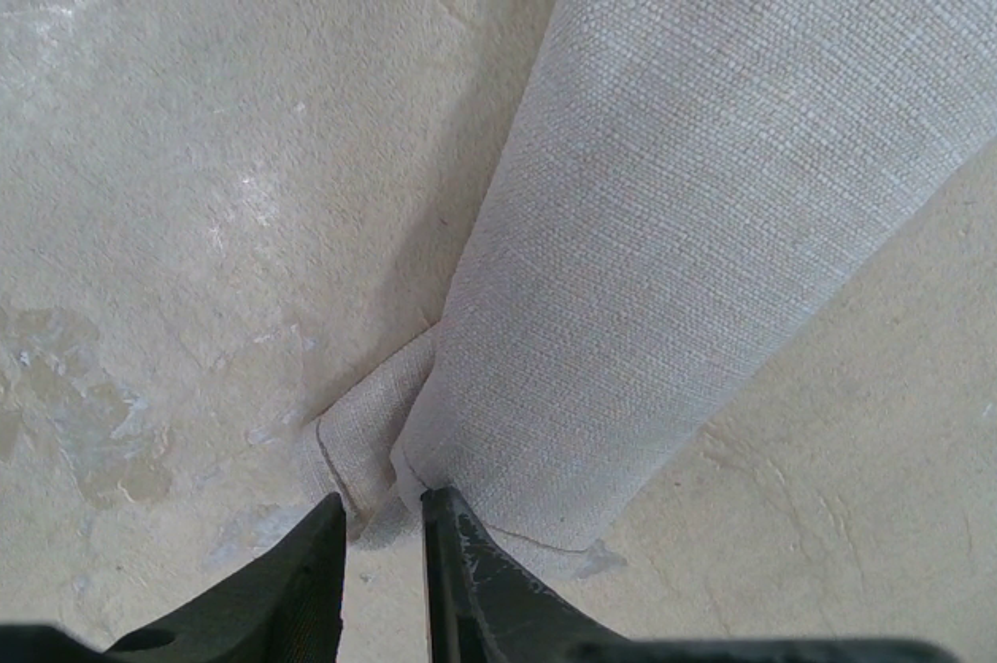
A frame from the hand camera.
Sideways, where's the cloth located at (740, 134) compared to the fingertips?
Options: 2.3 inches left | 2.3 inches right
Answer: 2.3 inches right
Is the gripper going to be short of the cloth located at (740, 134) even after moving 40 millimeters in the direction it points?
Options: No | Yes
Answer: No
